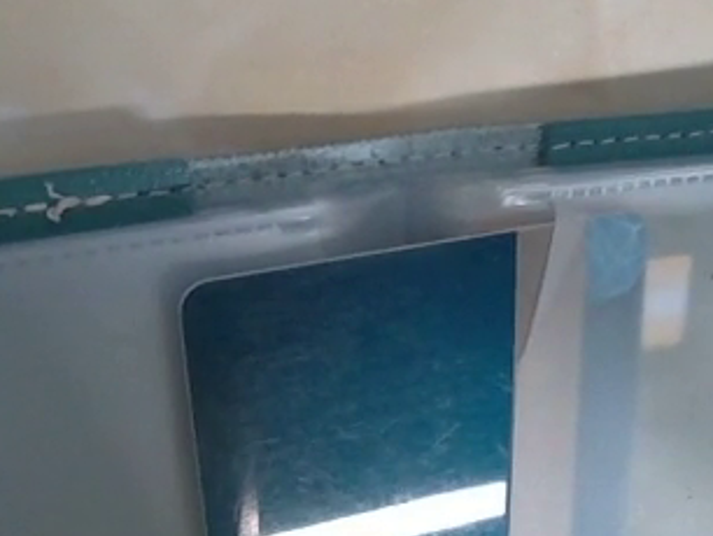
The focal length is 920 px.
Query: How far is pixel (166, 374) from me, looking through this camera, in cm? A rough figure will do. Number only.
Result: 9
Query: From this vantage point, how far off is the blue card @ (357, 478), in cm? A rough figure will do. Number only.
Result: 10
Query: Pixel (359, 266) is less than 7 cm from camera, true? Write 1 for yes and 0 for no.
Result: 0
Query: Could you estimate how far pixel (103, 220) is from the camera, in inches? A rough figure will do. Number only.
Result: 3
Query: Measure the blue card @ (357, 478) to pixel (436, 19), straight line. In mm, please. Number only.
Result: 51
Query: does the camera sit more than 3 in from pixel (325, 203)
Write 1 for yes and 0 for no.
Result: 1
